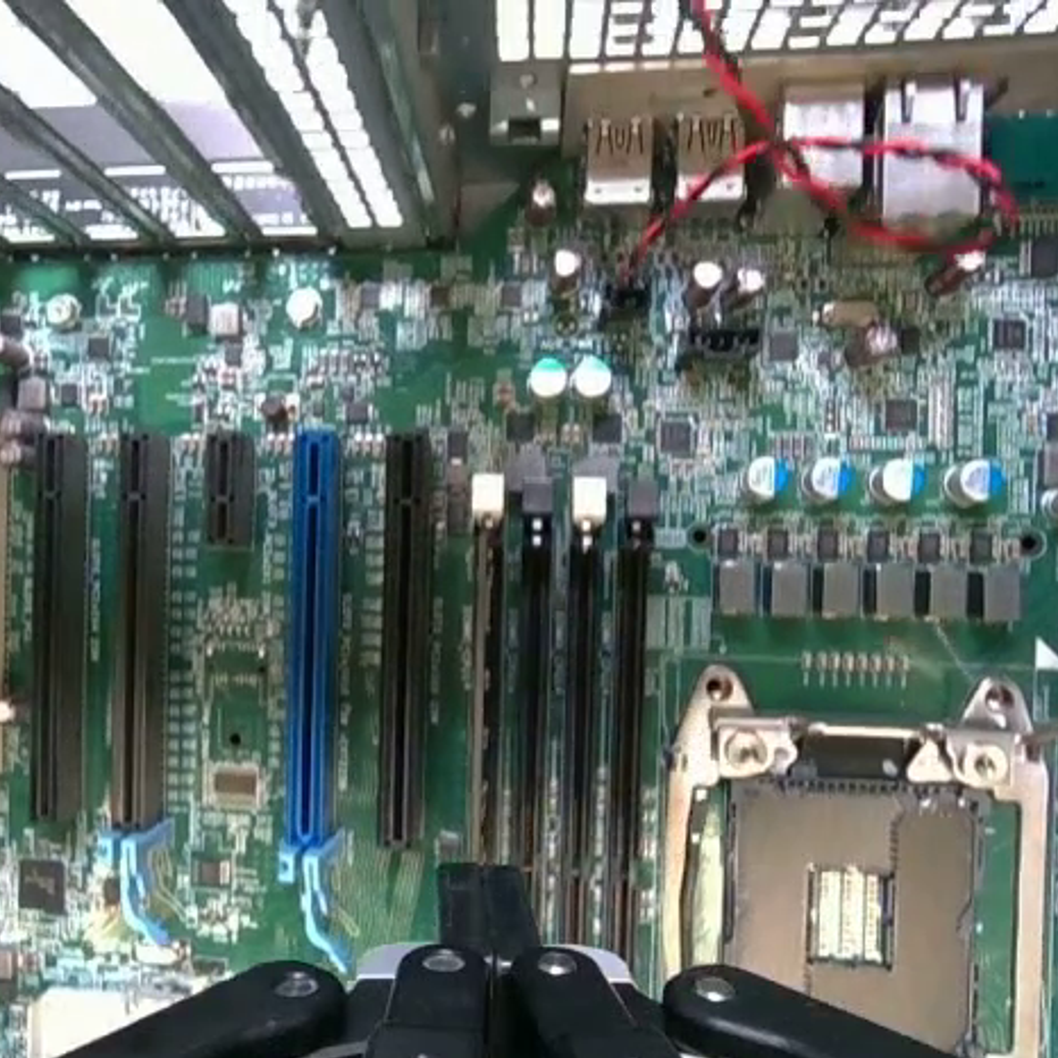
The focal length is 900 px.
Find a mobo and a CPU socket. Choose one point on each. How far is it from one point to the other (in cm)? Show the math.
Mobo: pixel (364, 362), depth ≈ 20.3 cm
CPU socket: pixel (852, 872), depth ≈ 18.8 cm
Offset across the image ≈ 15.2 cm
Depth offset = 20.3 - 18.8 = 1.5 cm
Distance = √(offset across the image² + depth offset²) = √(15.2² + 1.5²) = 15.3 cm
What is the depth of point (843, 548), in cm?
18.9
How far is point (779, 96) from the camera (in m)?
0.164
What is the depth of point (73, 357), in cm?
21.2
